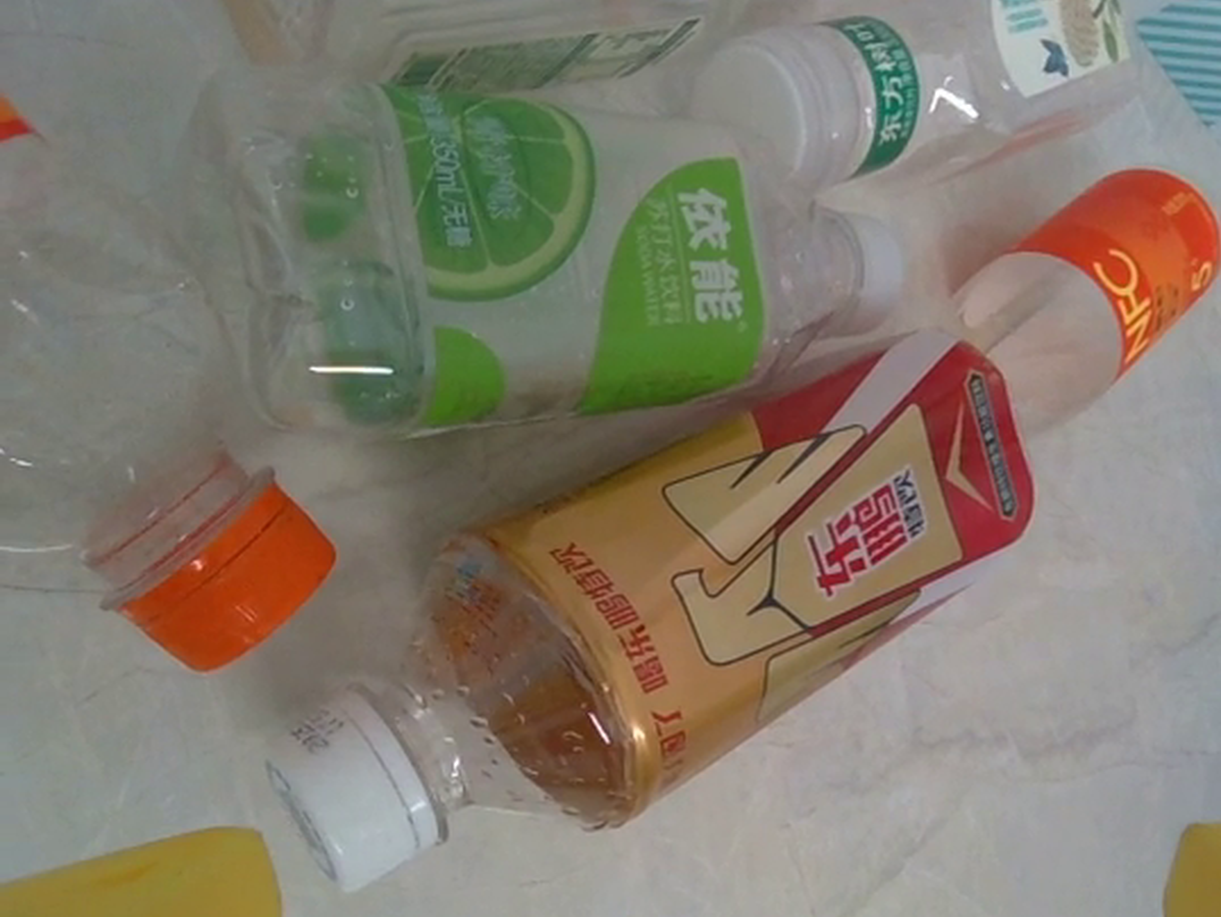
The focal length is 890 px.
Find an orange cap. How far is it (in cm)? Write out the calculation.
Location: (268, 557)
Edges: (161, 646), (313, 524)
Size in pixels = √((313 - 161)² + (646 - 524)²) = 195 px
Real size ≈ 2.9 cm
Depth = focal length × real size / size in pixels = 890 × 2.9 / 195 = 13.2 cm
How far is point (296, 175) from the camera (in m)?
0.131
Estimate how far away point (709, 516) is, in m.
0.169
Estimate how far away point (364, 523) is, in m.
0.187
